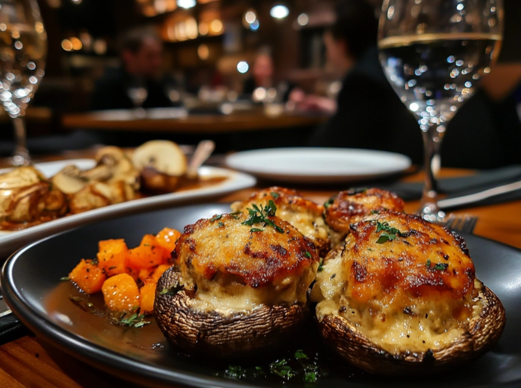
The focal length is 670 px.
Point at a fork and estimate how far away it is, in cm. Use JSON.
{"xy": [461, 223], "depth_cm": 46.1}
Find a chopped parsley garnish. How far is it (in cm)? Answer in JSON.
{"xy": [262, 217], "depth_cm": 34.5}
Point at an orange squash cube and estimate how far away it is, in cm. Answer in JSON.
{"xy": [121, 293], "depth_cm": 35.5}
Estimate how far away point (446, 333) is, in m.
0.30
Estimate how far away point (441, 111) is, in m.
0.52
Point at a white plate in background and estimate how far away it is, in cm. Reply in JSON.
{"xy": [318, 164], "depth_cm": 73.9}
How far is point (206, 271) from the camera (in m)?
0.32
